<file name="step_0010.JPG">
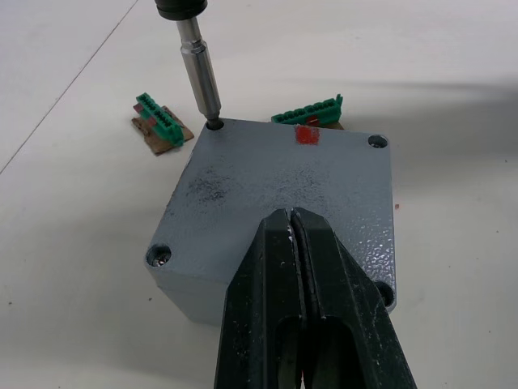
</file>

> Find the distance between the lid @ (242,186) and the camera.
Approx. 11.1 centimetres
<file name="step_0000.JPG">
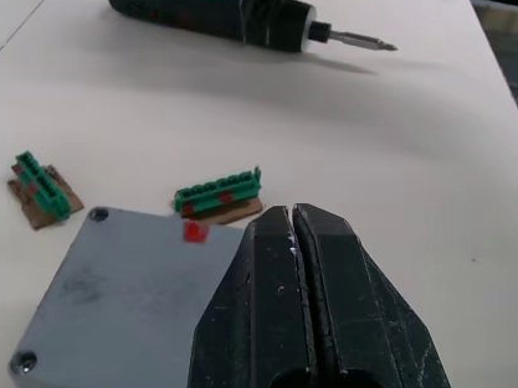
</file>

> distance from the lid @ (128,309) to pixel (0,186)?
Approx. 14.5 centimetres
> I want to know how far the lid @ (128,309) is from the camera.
Approx. 15.7 centimetres
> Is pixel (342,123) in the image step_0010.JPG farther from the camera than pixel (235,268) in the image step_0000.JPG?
Yes
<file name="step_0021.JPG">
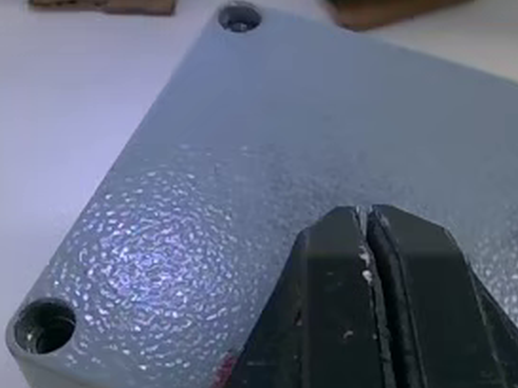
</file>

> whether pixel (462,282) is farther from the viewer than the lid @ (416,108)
No
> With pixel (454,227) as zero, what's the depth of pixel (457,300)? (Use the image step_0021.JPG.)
Approx. -4.1 centimetres
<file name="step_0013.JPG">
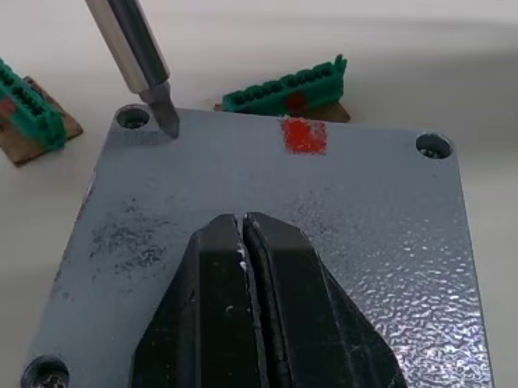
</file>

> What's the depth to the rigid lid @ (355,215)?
Approx. 11.1 centimetres
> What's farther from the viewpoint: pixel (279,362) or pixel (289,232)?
Pixel (289,232)
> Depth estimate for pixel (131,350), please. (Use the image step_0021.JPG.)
Approx. 10.0 centimetres
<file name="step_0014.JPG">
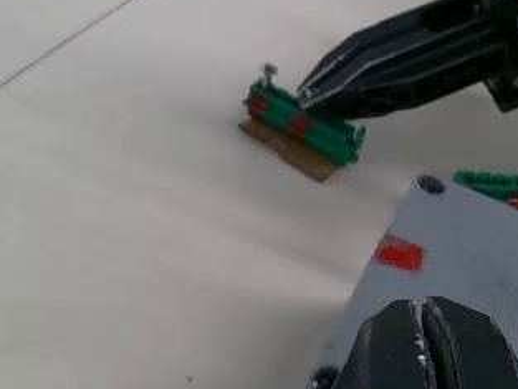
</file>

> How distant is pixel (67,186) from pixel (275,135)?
Approx. 7.3 centimetres
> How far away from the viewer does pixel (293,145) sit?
Approx. 23.8 centimetres
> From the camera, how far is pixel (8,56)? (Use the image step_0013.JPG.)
Approx. 21.1 centimetres
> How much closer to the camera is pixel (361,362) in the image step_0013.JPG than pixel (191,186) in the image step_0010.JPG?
4.1 centimetres
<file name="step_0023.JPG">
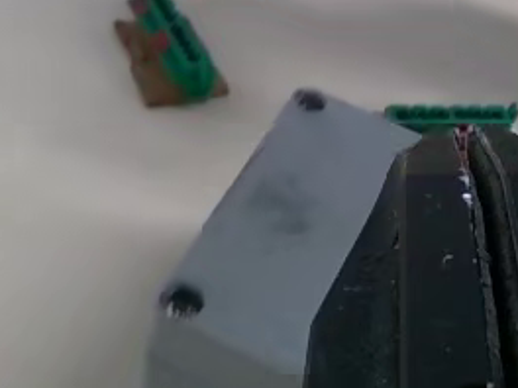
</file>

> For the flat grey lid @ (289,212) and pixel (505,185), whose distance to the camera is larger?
The flat grey lid @ (289,212)
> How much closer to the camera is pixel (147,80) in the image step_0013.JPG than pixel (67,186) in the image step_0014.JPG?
10.3 centimetres
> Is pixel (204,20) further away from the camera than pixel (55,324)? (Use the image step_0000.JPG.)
Yes
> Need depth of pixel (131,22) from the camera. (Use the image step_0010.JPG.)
Approx. 29.7 centimetres
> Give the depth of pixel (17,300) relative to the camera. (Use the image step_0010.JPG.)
Approx. 14.0 centimetres
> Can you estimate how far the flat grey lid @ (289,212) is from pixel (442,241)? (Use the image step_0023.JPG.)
Approx. 9.0 centimetres
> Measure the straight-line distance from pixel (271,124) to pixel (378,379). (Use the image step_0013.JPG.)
Approx. 6.8 centimetres
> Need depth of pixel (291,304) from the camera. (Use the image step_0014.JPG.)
Approx. 19.4 centimetres
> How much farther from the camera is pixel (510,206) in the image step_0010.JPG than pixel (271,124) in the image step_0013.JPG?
3.6 centimetres
